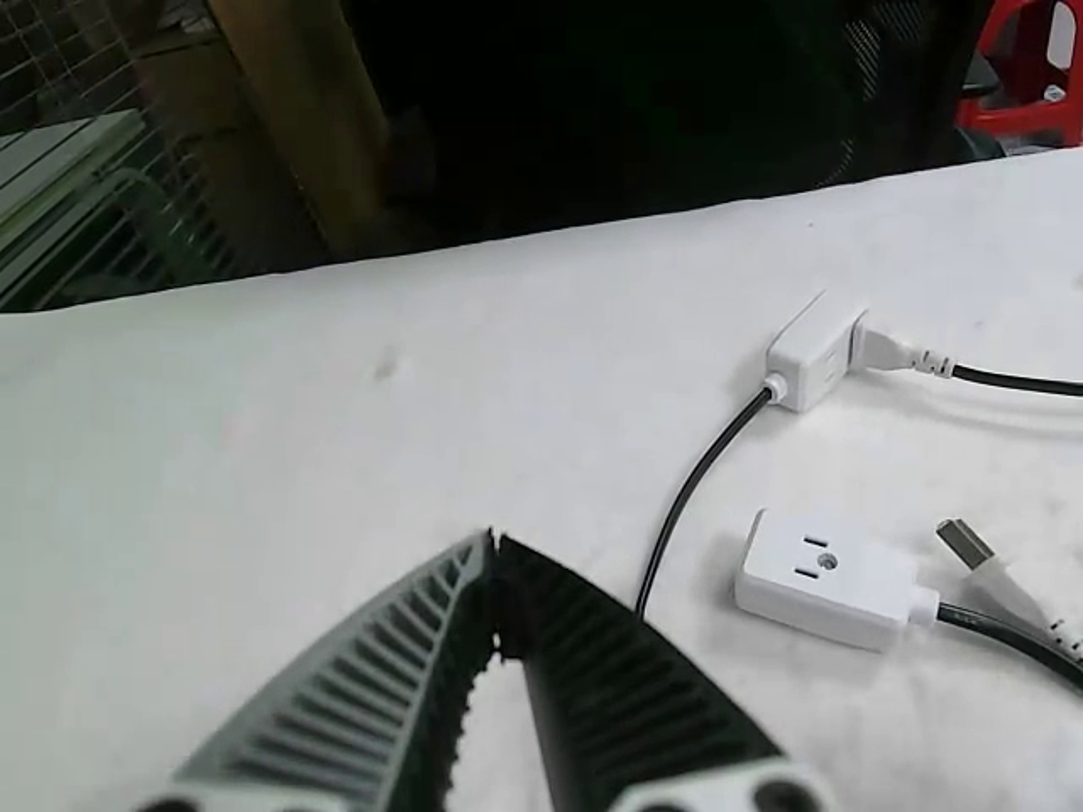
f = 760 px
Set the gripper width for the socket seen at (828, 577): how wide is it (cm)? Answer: It's about 3.4 cm across.
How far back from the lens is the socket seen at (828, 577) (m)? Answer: About 0.227 m.
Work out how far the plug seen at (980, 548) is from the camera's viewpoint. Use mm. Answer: Roughly 228 mm from the viewpoint.
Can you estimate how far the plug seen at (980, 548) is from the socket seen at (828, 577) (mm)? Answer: That's roughly 46 mm.
